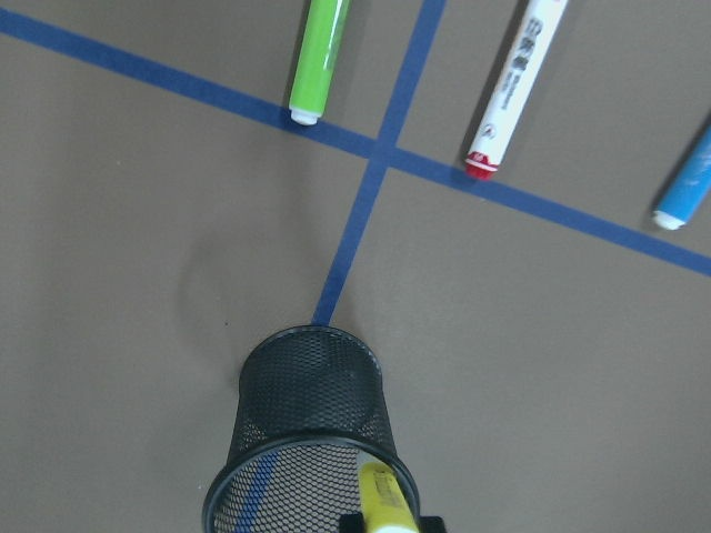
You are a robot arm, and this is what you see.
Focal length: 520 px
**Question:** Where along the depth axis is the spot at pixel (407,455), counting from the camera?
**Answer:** 32.6cm

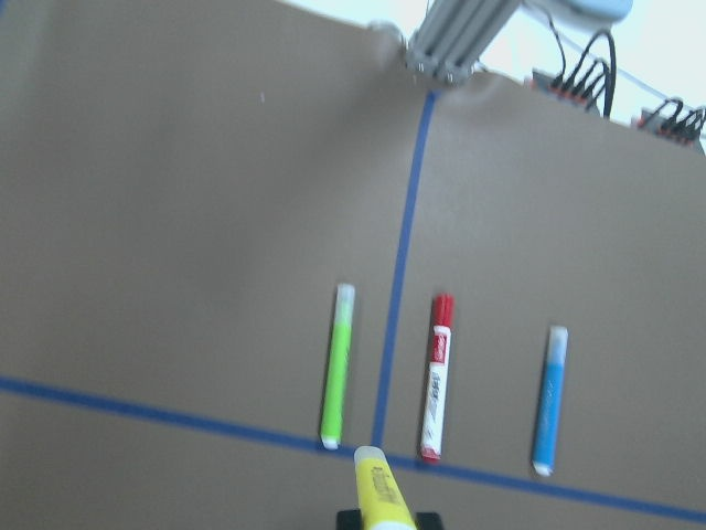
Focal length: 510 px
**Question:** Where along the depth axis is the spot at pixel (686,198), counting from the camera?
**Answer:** 59.3cm

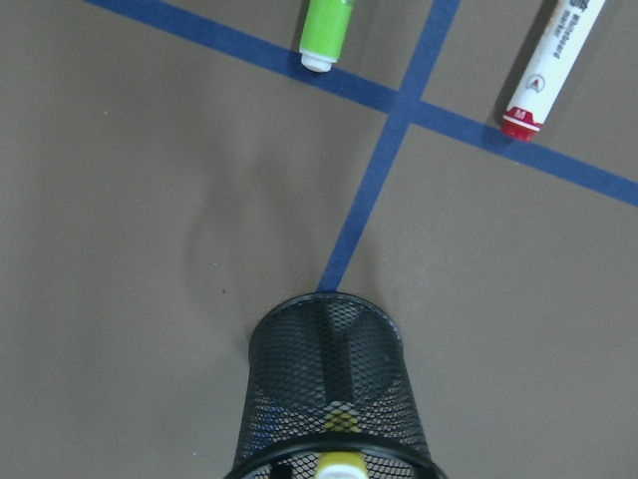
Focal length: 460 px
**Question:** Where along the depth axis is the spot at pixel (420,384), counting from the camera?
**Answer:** 26.0cm

